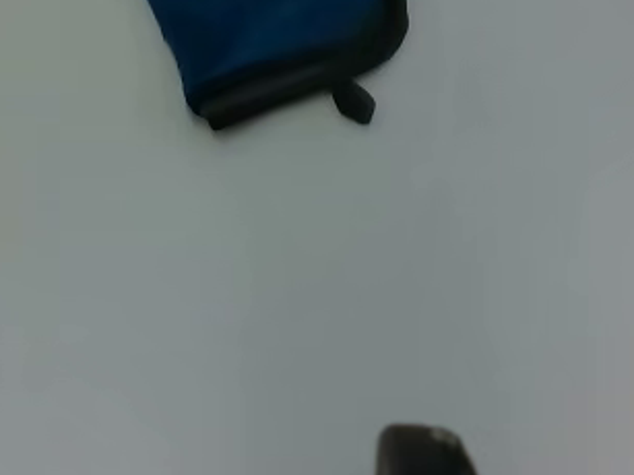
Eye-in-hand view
Operator: Estimate the true distance between pixel 191,131 and pixel 509,387. (Unit: centimetres) Roughly is fine. Digits only.
Robot: 17
Operator: Estimate the true distance between pixel 566,170 and pixel 29,73. (Unit: centimetres) Roughly is fine. Digits only.
Robot: 24
Operator: Estimate the true distance between pixel 184,389 and pixel 124,329. (Unit: centimetres) Roughly is fine. Digits only.
Robot: 4
Operator: Please tell me the depth of pixel 191,131 as seen from the camera. (Unit: centimetres) Roughly is fine. Digits only.
Robot: 55
Operator: Determine whether pixel 124,329 is positioned at a distance of less than 70 centimetres from the camera. Write 1 for yes and 0 for no.
Robot: 1
Operator: What's the depth to pixel 184,389? (Unit: centimetres) Roughly is fine. Digits only.
Robot: 50
Operator: How far is pixel 29,73 from where the picture was taken? (Unit: centimetres) Roughly is fine. Digits only.
Robot: 57
